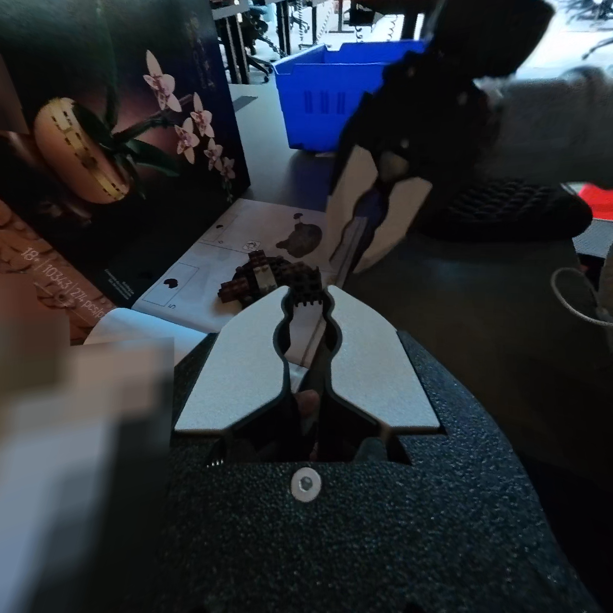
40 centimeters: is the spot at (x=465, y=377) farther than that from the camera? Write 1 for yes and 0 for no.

0

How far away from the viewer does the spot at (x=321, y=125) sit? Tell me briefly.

Estimated at 36.8 centimeters.

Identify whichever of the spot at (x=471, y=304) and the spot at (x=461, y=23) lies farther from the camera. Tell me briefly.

The spot at (x=471, y=304), I'd say.

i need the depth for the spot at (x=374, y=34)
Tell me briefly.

About 245.7 centimeters.

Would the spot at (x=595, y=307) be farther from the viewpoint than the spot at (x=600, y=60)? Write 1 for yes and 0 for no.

0

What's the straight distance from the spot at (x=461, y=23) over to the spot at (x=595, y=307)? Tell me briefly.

About 23.4 centimeters, straight-line.

